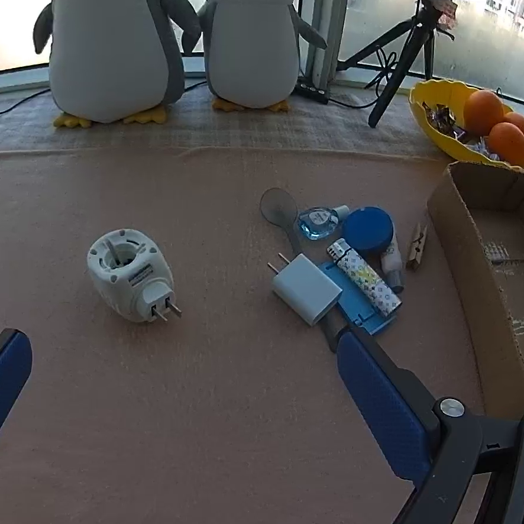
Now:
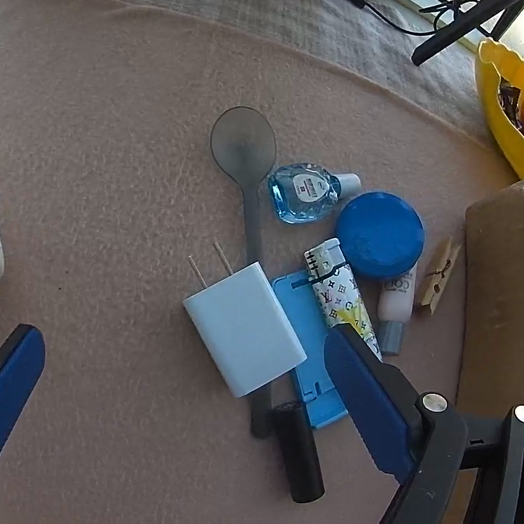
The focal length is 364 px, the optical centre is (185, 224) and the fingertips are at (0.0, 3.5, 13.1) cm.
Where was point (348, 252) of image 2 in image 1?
[351, 242]
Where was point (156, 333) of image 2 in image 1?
[262, 308]
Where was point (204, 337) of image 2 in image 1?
[286, 300]
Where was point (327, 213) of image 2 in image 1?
[334, 229]
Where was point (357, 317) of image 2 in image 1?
[367, 272]
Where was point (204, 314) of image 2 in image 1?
[283, 283]
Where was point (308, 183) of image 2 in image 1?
[317, 215]
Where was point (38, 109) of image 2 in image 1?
[161, 216]
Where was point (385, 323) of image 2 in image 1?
[388, 273]
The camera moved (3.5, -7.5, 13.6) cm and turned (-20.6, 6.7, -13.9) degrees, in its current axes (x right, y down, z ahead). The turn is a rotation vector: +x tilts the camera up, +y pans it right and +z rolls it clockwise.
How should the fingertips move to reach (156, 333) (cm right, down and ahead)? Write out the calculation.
Same point in image 1: (262, 308)
Lens distortion: small
Without the rotation = (262, 308) rotated by (20.6, -6.7, 13.9) degrees = (211, 187)
Shift in y = 187 − 333 = -146 px
Pixels from centre = 187 − 224 = -37 px
Depth = (focal length × move down − pixels from centre × move ahead) ÷ shift = (364 × (-7.5) − (-37) × 13.6) ÷ (-146) = (-2730 − (-503.2)) ÷ (-146) = -2226.8 ÷ (-146) = 15.3 cm
Right of the camera ≈ -1.3 cm
Down from the camera ≈ 4.8 cm
From the fingertips = (right, down, depth) − fingertips = (-1.3, 4.8, 15.3) − (0.0, 3.5, 13.1) = (-1.3, 1.3, 2.2) cm
Would the fingertips close on that exact spot? no
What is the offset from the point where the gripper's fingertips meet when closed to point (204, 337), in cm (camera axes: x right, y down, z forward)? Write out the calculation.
Same point in image 1: (286, 300)
Lens distortion: small
Without the rotation = (286, 300) rotated by (20.6, -6.7, 13.9) degrees = (235, 185)
Shift in y = 185 − 337 = -152 px
Pixels from centre = 185 − 224 = -39 px
Depth = (focal length × move down − pixels from centre × move ahead) ÷ shift = (364 × (-7.5) − (-39) × 13.6) ÷ (-152) = (-2730 − (-530.4)) ÷ (-152) = -2199.6 ÷ (-152) = 14.5 cm
Right of the camera ≈ 0.8 cm
Down from the camera ≈ 4.7 cm
From the fingertips = (right, down, depth) − fingertips = (0.8, 4.7, 14.5) − (0.0, 3.5, 13.1) = (0.8, 1.2, 1.4) cm
Would the fingertips close on that exact spot? maybe
